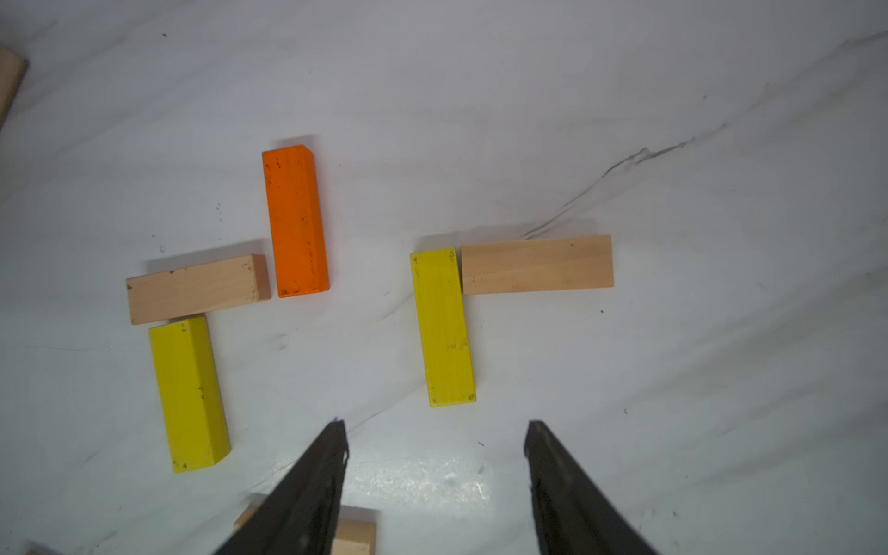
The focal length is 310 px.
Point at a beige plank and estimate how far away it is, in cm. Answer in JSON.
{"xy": [544, 264], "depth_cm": 18.6}
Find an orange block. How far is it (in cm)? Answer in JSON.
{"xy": [291, 181], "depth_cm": 19.7}
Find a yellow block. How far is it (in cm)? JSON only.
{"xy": [180, 340], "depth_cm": 19.8}
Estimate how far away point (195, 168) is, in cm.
21.6
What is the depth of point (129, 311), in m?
0.20
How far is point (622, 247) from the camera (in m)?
0.20
